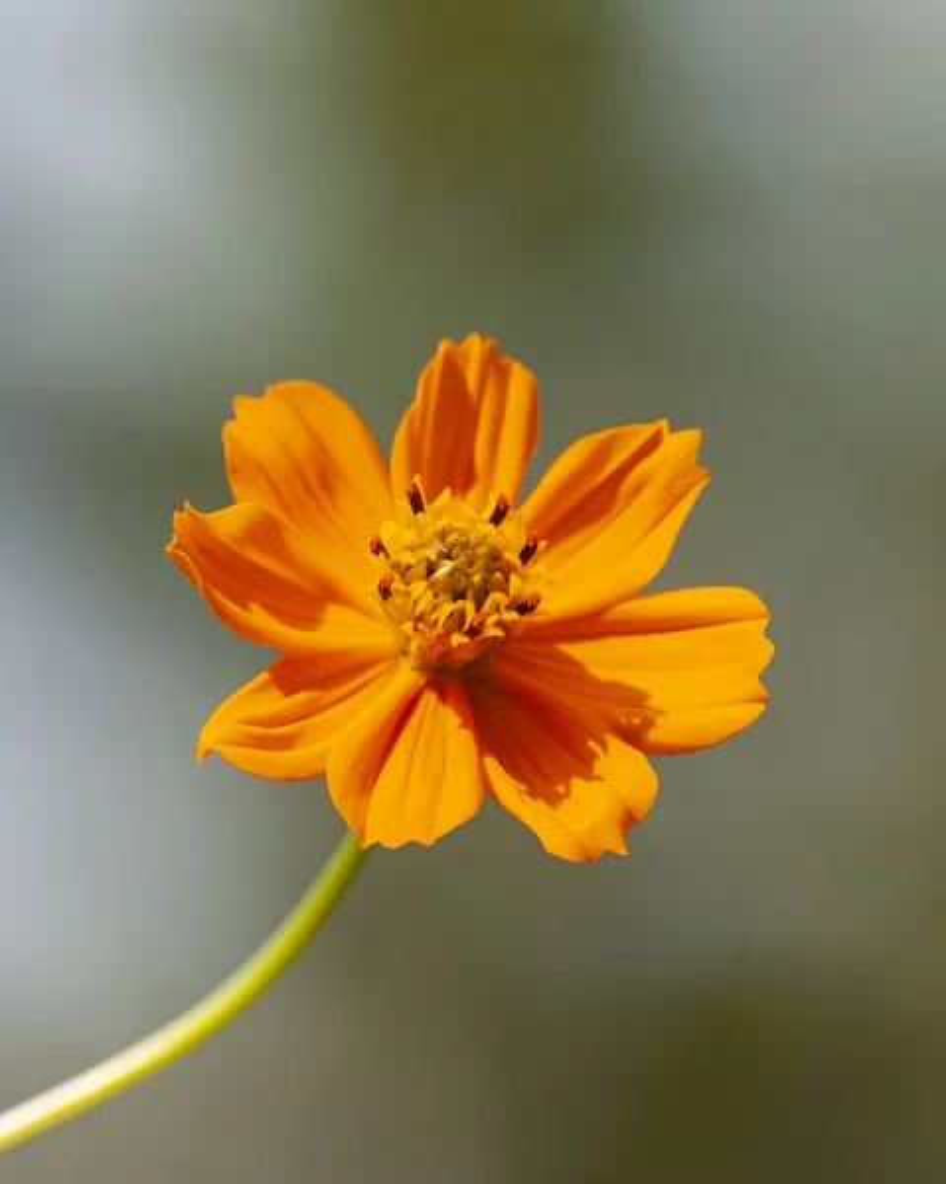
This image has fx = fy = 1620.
Q: What distance is the orange flower at x=465, y=612 from the camera at? Reply in plain English.
A: In this image, the depth of the orange flower at x=465, y=612 is roughly 13.3 cm.
Q: In this picture, how far from the camera is the yellow disc floret? Reply in plain English.
A: In camera coordinates, the yellow disc floret has a depth of 13.4 cm.
Q: How far is the orange petal at x=658, y=666 from me, looking through this camera? Reply in plain English.
A: From the lens, the orange petal at x=658, y=666 is about 13.6 cm away.
Q: How far away does the spot at x=358, y=496 sit from the point where this was shot? Reply in plain English.
A: The estimated depth of the spot at x=358, y=496 from the camera is 13.9 cm.
Q: How far is the yellow disc floret at x=457, y=577 away from the orange flower at x=465, y=612? Reply in plain English.
A: In the real scene, the yellow disc floret at x=457, y=577 and the orange flower at x=465, y=612 are separated by 0.3 cm, point to point.
Q: Let me know the depth of the spot at x=320, y=518. Reply in plain English.
A: The camera is separated from the spot at x=320, y=518 by 13.8 cm.
Q: How much distance separates the camera from the spot at x=425, y=766? Reply in plain English.
A: From the viewpoint of this photo, the spot at x=425, y=766 is 12.5 cm away.
